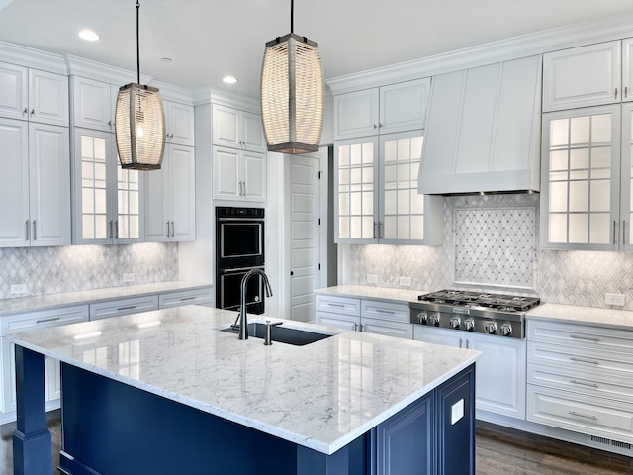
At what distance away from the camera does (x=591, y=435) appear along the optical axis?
330cm

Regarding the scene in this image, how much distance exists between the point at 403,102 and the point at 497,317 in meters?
2.11

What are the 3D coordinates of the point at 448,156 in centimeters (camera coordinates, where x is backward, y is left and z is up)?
(-404, -112, 68)

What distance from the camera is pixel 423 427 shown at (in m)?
2.02

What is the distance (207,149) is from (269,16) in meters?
2.06

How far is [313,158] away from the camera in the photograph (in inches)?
248

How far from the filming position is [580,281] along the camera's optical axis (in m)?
3.78

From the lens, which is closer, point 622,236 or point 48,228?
point 622,236

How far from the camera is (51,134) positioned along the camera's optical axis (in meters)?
4.06

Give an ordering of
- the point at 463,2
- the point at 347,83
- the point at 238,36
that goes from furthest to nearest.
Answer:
the point at 347,83, the point at 238,36, the point at 463,2

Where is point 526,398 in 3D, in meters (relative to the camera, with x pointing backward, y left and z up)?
(-3.50, -1.54, -1.18)

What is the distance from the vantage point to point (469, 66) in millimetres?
4031

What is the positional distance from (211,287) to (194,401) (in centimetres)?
344

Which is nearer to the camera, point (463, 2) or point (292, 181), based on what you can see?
point (463, 2)

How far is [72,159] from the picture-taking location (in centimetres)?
418

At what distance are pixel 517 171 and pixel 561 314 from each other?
3.61 ft

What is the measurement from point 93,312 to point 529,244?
3751 millimetres

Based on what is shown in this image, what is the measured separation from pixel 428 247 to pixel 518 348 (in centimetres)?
135

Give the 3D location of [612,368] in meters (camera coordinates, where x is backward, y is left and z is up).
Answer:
(-3.18, -1.98, -0.87)

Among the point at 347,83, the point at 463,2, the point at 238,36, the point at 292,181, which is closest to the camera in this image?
the point at 463,2

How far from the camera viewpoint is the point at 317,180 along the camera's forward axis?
251 inches

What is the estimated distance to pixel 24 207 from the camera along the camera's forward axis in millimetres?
3891

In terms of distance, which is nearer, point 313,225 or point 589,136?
point 589,136
